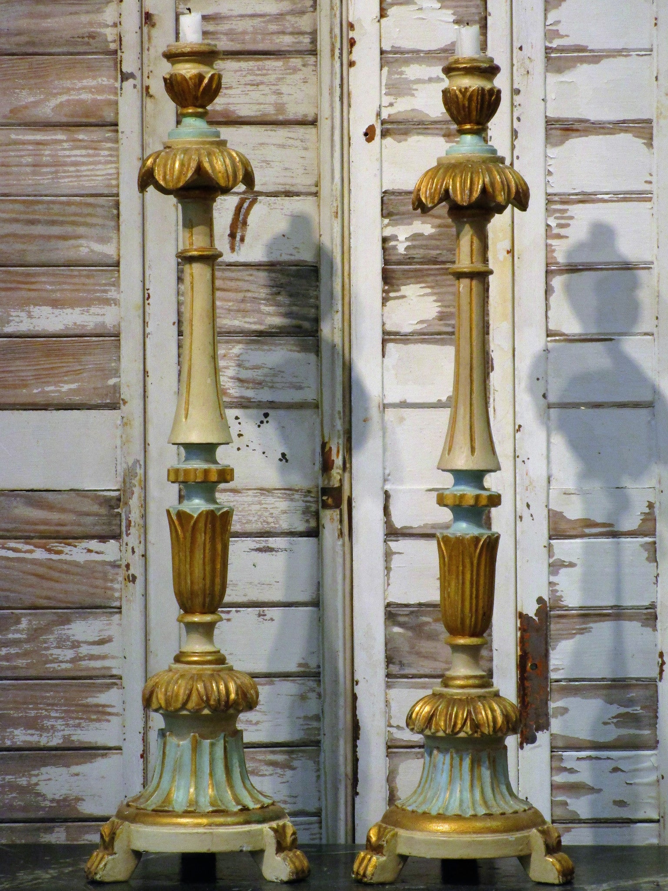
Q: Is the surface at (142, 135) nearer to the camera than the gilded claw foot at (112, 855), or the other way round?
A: The gilded claw foot at (112, 855)
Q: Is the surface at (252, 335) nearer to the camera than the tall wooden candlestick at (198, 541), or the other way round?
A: The tall wooden candlestick at (198, 541)
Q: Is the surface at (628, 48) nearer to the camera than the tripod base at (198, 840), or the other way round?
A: The tripod base at (198, 840)
